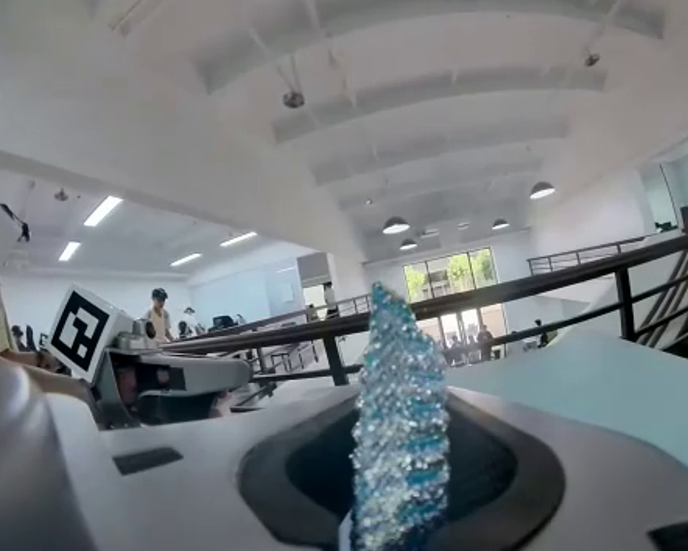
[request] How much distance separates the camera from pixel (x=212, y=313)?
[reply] 610.6 centimeters
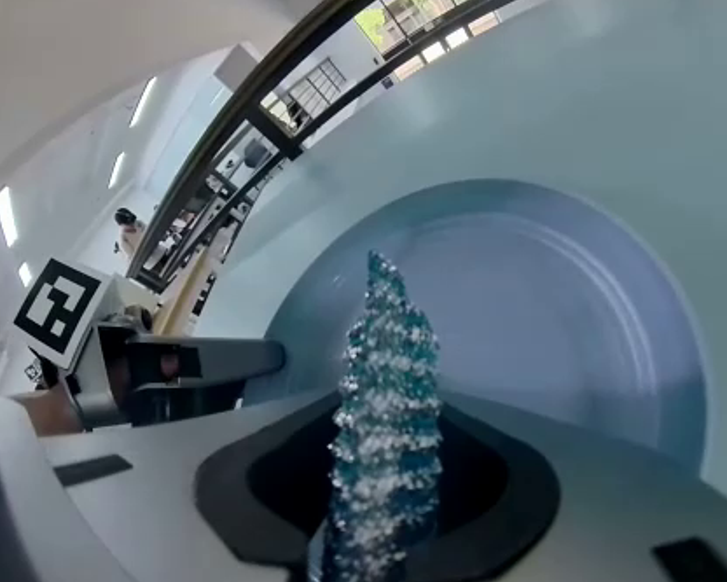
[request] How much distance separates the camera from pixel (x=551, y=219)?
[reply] 11.6 centimeters
